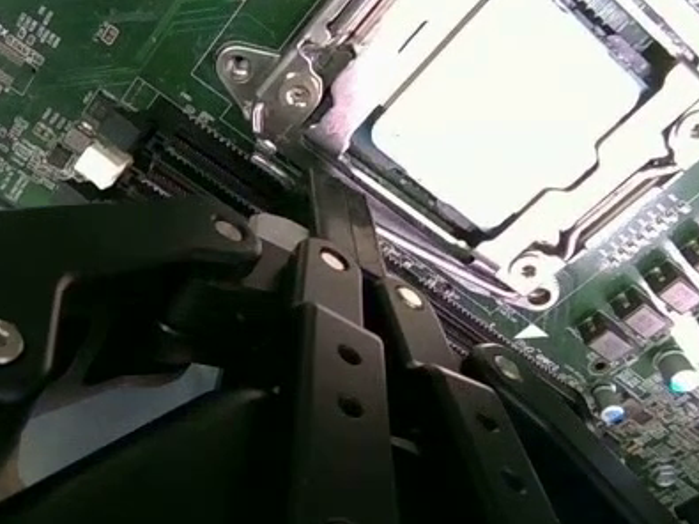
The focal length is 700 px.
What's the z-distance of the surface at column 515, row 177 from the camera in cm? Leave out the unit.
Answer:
15.7
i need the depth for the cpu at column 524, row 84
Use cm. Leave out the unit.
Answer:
14.4
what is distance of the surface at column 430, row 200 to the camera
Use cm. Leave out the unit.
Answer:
16.4
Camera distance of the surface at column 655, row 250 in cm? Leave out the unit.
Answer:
17.9
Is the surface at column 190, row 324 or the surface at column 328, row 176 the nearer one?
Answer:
surface at column 190, row 324
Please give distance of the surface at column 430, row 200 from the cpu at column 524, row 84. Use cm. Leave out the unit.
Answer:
3.4
